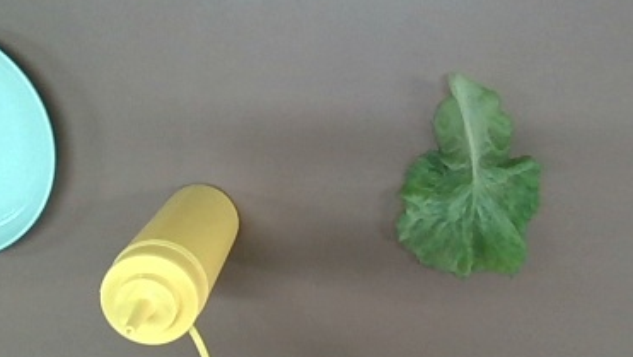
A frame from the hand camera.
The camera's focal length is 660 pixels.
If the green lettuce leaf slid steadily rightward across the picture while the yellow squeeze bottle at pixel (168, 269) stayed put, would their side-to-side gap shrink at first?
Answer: no
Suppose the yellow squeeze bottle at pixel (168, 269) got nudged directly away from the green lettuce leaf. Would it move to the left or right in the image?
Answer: left
